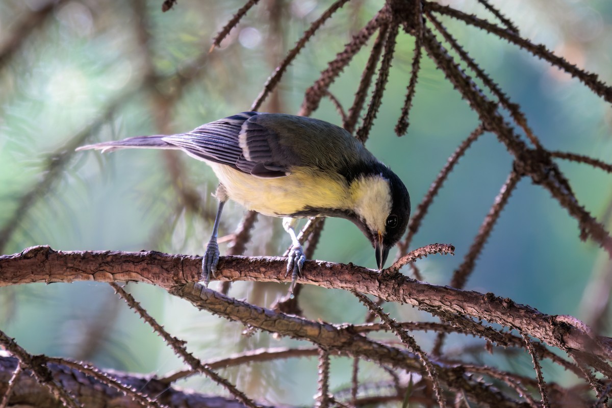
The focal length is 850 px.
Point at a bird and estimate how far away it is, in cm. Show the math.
Location: (289, 178)
Edges: (76, 149), (409, 209)
Span in pixels = √((409 - 76)² + (209 - 149)²) = 338 px
Actual span ≈ 13.6 cm
Distance = focal length × actual span / span in pixels = 850 × 13.6 / 338 = 34.2 cm
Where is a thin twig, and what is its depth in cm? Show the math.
Location: (245, 360)
Edges: (158, 380), (317, 348)
Span in pixels = √((317 - 158)² + (380 - 348)²) = 162 px
Actual span ≈ 5.9 cm
Distance = focal length × actual span / span in pixels = 850 × 5.9 / 162 = 31.0 cm
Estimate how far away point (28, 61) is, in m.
0.36
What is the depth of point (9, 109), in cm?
37.5
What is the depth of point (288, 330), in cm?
28.4
